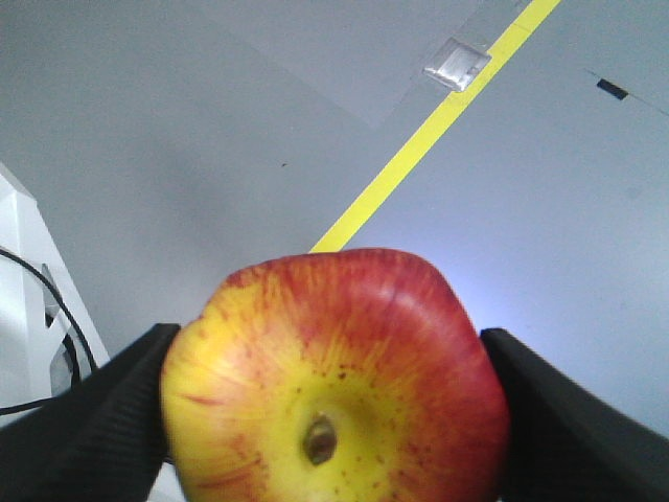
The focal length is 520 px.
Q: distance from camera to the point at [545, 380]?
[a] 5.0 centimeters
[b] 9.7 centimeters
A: b
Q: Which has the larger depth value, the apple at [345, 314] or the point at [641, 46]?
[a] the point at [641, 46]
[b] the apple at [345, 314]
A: a
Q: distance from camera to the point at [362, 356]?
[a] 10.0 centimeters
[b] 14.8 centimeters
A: a
